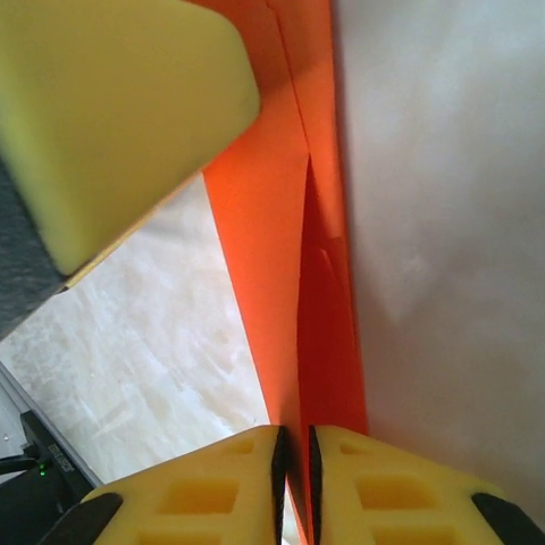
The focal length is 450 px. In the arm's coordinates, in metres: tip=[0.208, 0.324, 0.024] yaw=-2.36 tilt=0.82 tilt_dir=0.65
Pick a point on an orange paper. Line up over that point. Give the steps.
Orange paper: at (274, 186)
Spot straight below the gripper: (299, 445)
Gap right in the image ≈ -0.016 m
Gap up in the image ≈ 0.052 m
Image right, in the arm's axes = (cos(yaw), sin(yaw)) = (cos(-2.36), sin(-2.36)) = (-0.710, -0.704)
Image up, in the arm's axes = (-sin(yaw), cos(yaw)) = (0.704, -0.710)
Move = gap right × image right + gap up × image up = -0.016 × (-0.710, -0.704) + 0.052 × (0.704, -0.710) = (0.048, -0.026) m
New position = tip + move = (0.208, 0.324) + (0.048, -0.026) = (0.256, 0.298) m
Distance to move = √(0.048² + (-0.026)²) = 0.055 m
Lined up before the move (within 0.02 m)? 0.055 ≥ 0.02, so no
